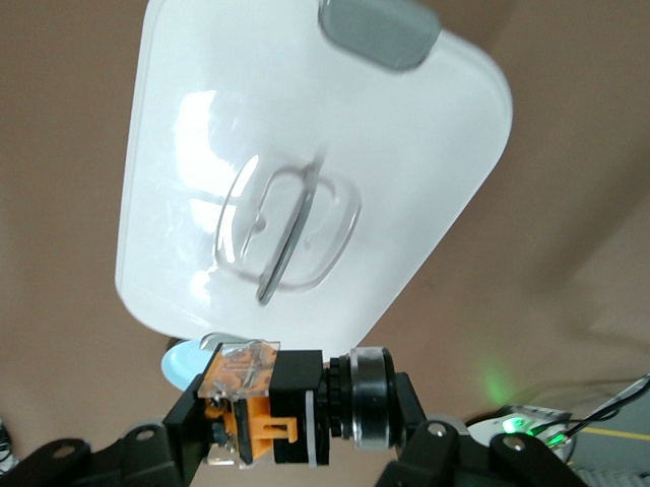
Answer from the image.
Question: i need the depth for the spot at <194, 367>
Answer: 67.9 centimeters.

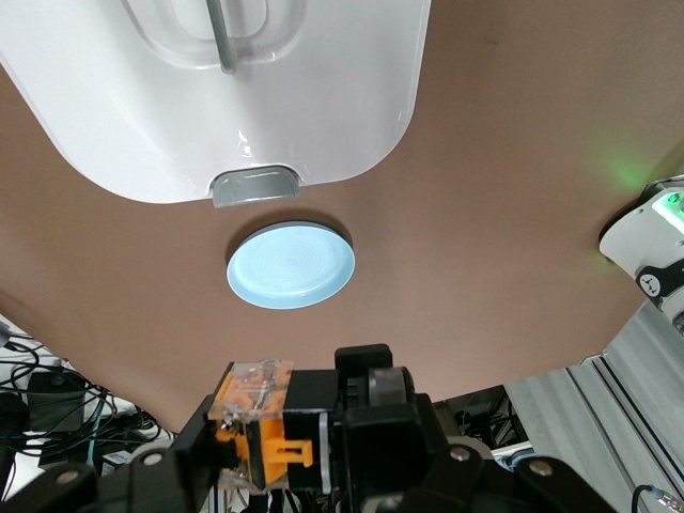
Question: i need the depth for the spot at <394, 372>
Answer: 14.6 centimeters.

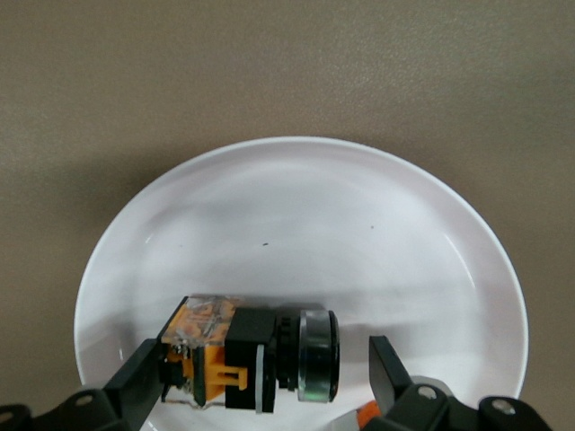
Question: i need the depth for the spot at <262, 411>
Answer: 13.1 centimeters.

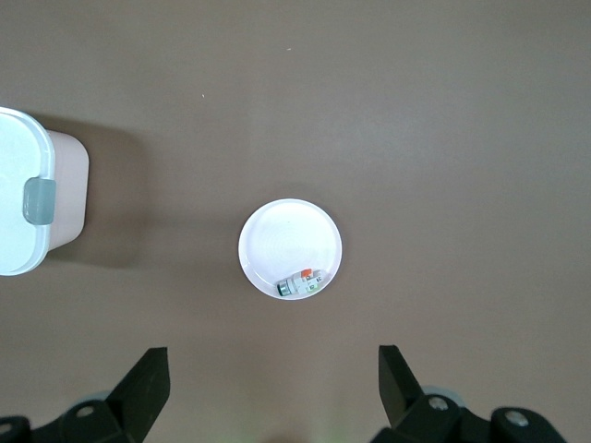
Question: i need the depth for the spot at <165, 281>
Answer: 67.2 centimeters.

